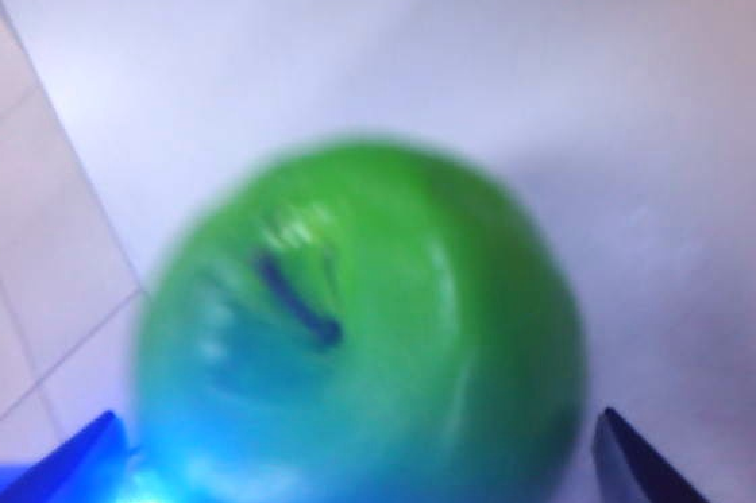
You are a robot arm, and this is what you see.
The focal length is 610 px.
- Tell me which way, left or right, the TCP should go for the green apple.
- left
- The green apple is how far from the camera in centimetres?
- 9.4 cm
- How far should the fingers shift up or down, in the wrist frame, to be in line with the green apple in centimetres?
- up: 0.5 cm
